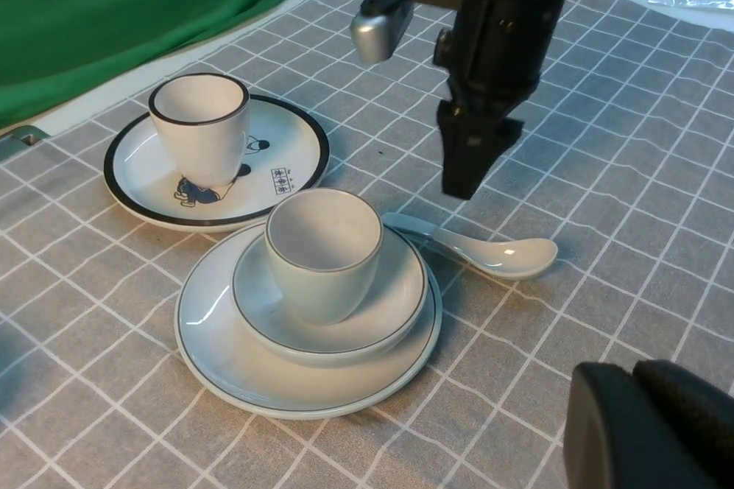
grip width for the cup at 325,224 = 0.069 meters
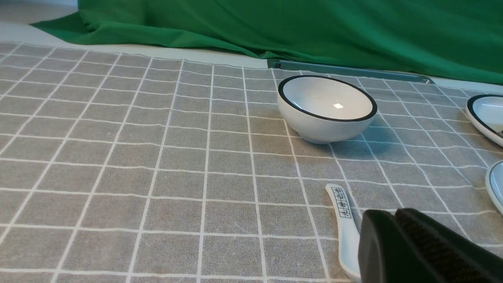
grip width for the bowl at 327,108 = 0.105 meters
